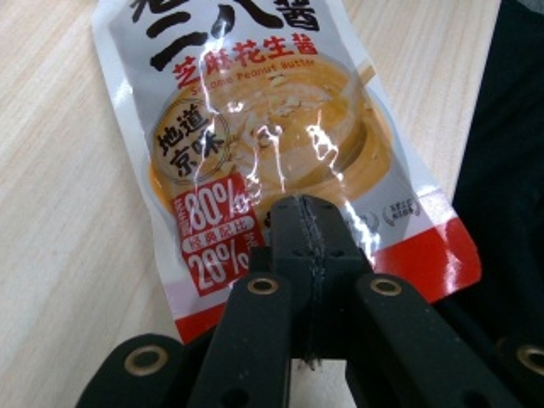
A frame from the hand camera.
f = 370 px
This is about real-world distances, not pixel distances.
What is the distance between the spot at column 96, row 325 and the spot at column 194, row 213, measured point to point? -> Roughly 4 centimeters.
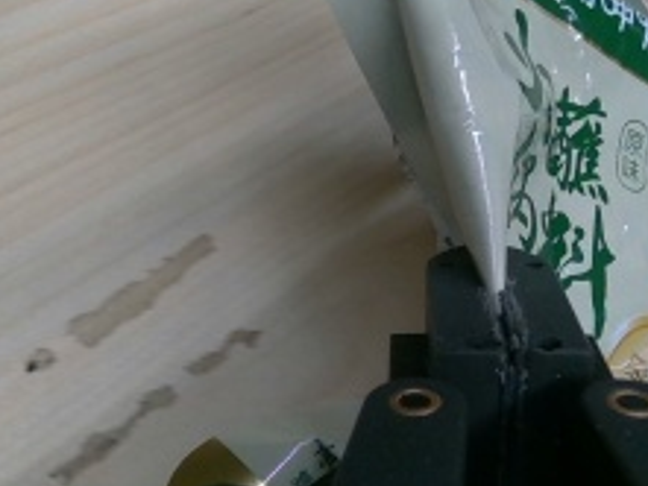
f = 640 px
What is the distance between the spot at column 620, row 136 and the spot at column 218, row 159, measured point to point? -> Roughly 10 centimeters.
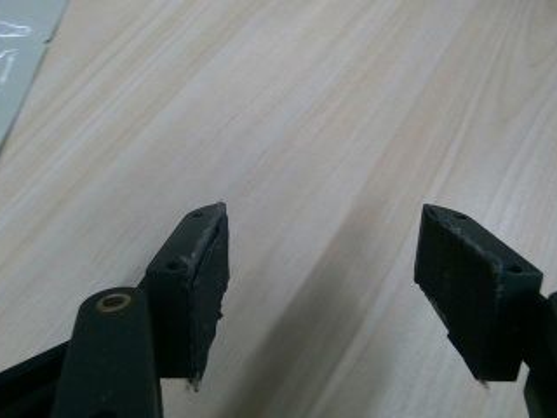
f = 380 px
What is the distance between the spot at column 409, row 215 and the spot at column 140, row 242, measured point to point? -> Roughly 10 centimeters.
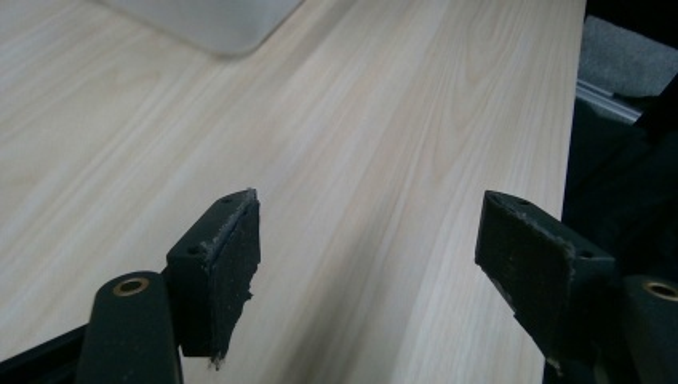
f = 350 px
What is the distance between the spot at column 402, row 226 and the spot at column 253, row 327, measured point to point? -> Roughly 8 centimeters.
